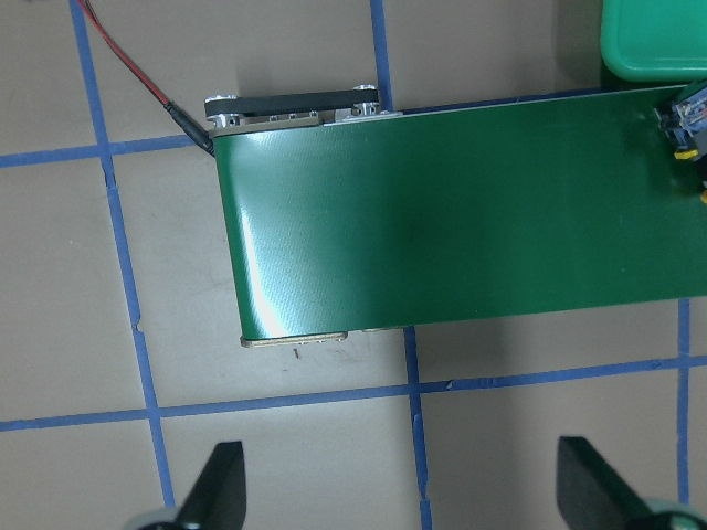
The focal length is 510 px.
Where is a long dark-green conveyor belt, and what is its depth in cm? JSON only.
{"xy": [554, 204], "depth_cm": 36.1}
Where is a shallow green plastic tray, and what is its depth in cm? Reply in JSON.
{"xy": [654, 39], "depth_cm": 40.4}
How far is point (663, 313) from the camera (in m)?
0.45
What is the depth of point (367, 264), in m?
0.37
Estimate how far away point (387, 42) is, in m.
0.41
